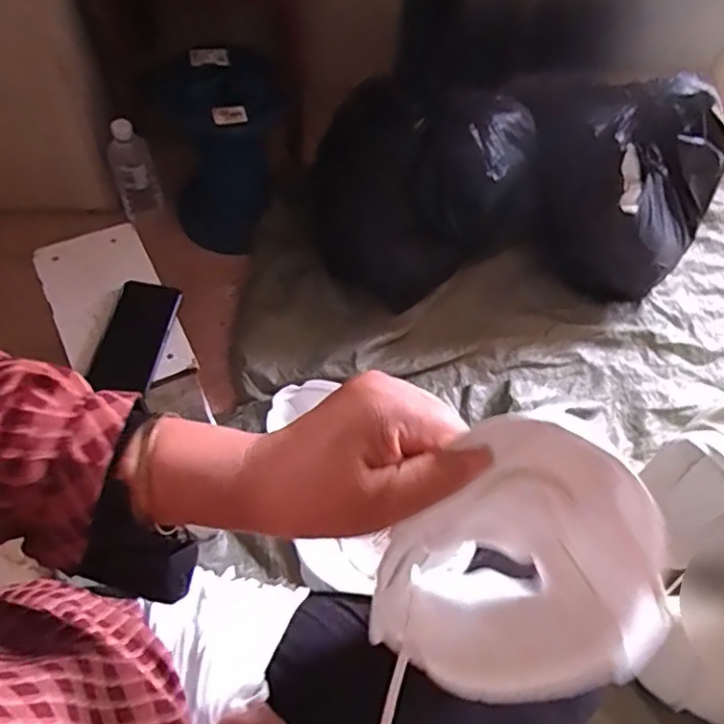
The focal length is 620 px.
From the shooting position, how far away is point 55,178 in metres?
1.51

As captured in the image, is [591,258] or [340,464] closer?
[340,464]

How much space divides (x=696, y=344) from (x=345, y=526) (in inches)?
43.04

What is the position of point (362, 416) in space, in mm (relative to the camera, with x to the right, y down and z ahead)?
(0, 25, 287)

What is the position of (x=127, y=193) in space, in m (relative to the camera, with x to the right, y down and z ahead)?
(-0.410, -0.294, 1.090)

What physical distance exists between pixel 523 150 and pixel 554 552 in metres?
0.81

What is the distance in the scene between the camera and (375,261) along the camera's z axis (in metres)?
1.07

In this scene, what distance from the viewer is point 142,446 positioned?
0.30m

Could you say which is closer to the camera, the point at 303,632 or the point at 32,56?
the point at 303,632

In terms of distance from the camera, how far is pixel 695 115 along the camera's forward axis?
1062 millimetres

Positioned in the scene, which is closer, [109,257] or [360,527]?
[360,527]

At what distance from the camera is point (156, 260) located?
1.14m

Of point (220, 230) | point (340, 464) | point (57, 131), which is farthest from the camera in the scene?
point (57, 131)

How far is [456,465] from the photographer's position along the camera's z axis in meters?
0.29

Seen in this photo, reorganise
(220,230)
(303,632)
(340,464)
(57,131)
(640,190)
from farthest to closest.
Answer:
(57,131) → (220,230) → (640,190) → (303,632) → (340,464)

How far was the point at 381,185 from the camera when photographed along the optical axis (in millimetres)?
994

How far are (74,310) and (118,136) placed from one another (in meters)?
0.34

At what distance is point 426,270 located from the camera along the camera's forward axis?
109.8cm

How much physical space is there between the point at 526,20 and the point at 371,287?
60.5 centimetres

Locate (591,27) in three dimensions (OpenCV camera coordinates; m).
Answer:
(0.448, -0.654, 1.220)

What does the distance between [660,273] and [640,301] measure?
0.08 meters

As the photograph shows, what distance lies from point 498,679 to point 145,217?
39.03 inches

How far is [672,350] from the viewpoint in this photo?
3.818 feet
